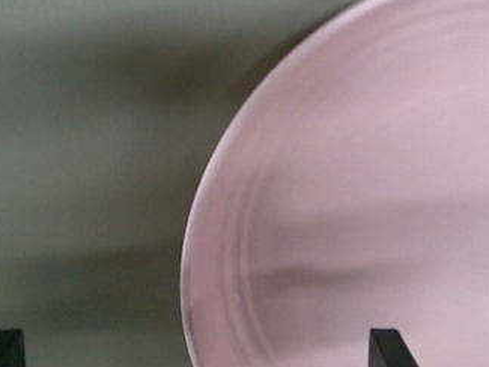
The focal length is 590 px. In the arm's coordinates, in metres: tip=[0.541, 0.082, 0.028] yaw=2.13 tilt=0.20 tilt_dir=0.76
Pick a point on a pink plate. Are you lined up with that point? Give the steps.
Pink plate: pixel (468, 169)
Spot straight below the gripper: (199, 315)
Error right in the image ≈ 0.089 m
Error up in the image ≈ 0.035 m
Image right, in the arm's axes = (cos(yaw), sin(yaw)) = (cos(2.13), sin(2.13)) = (-0.531, 0.848)
Image up, in the arm's axes = (-sin(yaw), cos(yaw)) = (-0.848, -0.531)
Move = error right × image right + error up × image up = 0.089 × (-0.531, 0.848) + 0.035 × (-0.848, -0.531) = (-0.077, 0.057) m
Target = tip + move = (0.541, 0.082) + (-0.077, 0.057) = (0.464, 0.139) m
Length of the move = √((-0.077)² + 0.057²) = 0.096 m
Lined up (within 0.02 m)? 0.096 ≥ 0.02, so no
